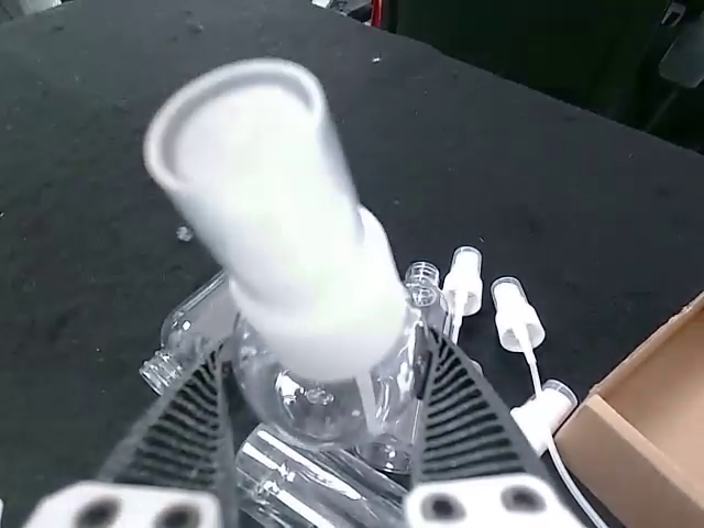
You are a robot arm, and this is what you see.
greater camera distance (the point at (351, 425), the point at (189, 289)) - the point at (189, 289)
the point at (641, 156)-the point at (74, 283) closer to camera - the point at (74, 283)
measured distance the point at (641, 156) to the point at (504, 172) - 11 centimeters
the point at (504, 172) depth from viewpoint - 35 centimeters
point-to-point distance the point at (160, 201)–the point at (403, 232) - 16 centimeters
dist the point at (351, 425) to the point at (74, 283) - 23 centimeters
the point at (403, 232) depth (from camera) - 32 centimeters
